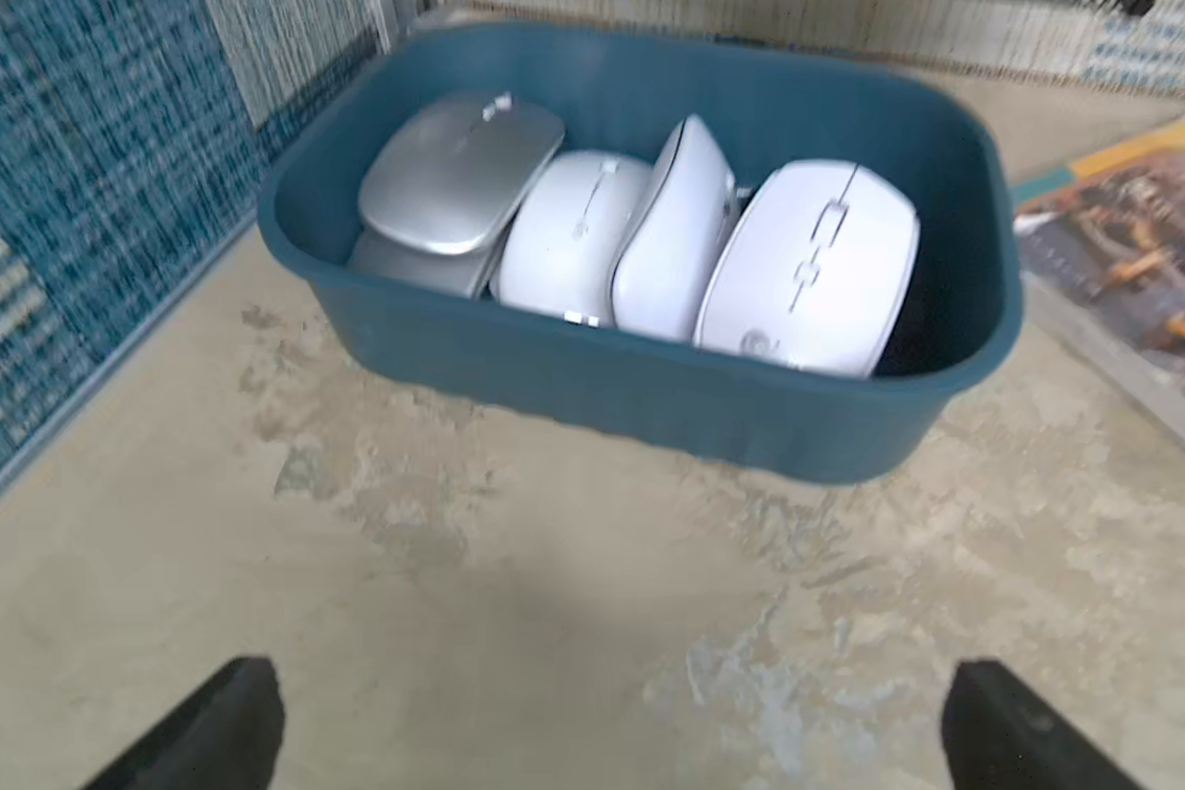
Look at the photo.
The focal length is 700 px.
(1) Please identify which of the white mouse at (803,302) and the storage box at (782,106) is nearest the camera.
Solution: Pretty sure it's the white mouse.
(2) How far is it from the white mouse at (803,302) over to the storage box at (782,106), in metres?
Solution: Roughly 0.116 metres.
